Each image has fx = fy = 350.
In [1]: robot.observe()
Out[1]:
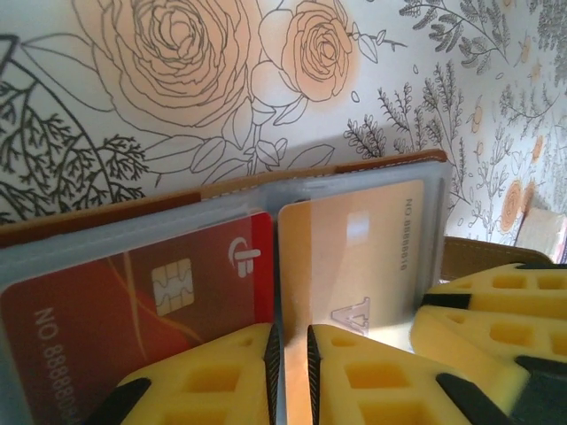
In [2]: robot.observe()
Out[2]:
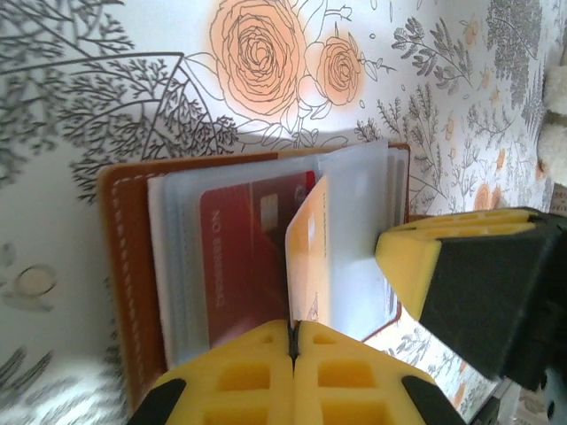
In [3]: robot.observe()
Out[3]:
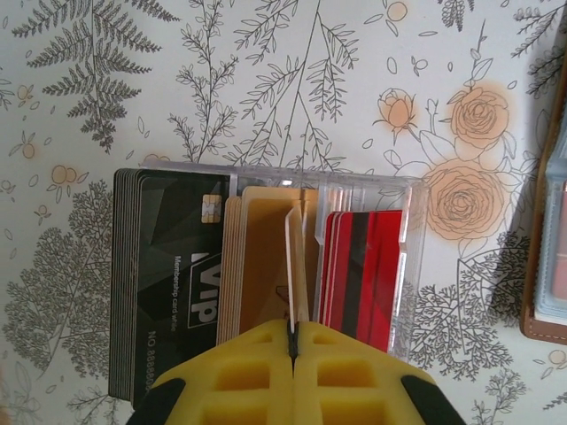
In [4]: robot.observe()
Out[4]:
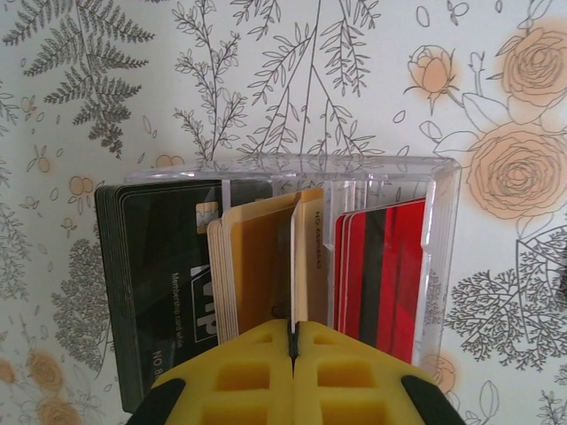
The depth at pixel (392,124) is 0.150 meters.
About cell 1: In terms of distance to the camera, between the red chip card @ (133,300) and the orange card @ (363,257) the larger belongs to the orange card.
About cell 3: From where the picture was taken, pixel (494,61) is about 0.163 meters away.
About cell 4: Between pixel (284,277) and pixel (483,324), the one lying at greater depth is pixel (483,324).
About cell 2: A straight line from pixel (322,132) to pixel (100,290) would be 0.097 meters long.
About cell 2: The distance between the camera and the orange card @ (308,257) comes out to 0.120 meters.
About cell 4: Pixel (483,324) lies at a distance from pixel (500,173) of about 0.071 meters.
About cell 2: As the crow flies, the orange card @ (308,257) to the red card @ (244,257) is 0.028 meters.
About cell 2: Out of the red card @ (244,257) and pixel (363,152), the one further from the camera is pixel (363,152).
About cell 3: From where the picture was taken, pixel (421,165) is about 0.172 meters away.
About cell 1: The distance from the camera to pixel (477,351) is 0.088 meters.
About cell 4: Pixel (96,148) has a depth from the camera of 0.189 meters.
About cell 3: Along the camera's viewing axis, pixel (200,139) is 0.188 meters out.
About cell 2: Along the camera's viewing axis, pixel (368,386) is 0.067 meters out.
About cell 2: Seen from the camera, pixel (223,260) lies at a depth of 0.095 meters.
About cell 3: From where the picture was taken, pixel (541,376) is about 0.172 meters away.
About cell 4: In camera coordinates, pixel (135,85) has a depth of 0.175 meters.
